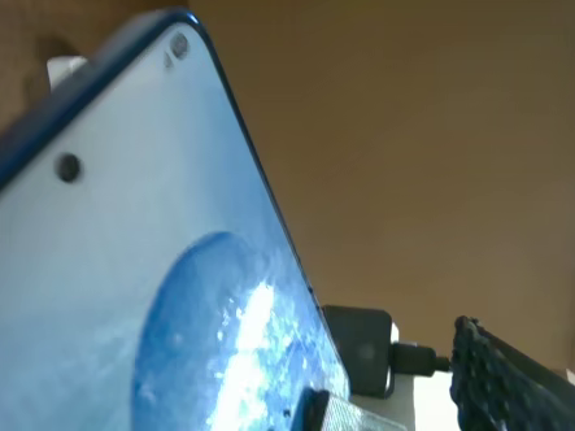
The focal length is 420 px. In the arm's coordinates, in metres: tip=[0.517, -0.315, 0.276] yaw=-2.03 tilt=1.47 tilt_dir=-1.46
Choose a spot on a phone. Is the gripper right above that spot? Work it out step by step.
Phone: pixel (133, 295)
Going straight down, the gripper lands at: (261, 345)
Offset right in the image: about -0.039 m
Offset up in the image: about 0.016 m
Image right, in the arm's axes = (cos(yaw), sin(yaw)) = (cos(-2.03), sin(-2.03)) = (-0.443, -0.896)
Image up, in the arm's axes = (-sin(yaw), cos(yaw)) = (0.896, -0.443)
Move = offset right * image right + offset up * image up = -0.039 * (-0.443, -0.896) + 0.016 * (0.896, -0.443) = (0.032, 0.028) m
Target = tip + move = (0.517, -0.315) + (0.032, 0.028) = (0.549, -0.287) m
Length of the move = sqrt(0.032^2 + 0.028^2) = 0.043 m
Lined up (within 0.02 m)? 0.043 >= 0.02, so no
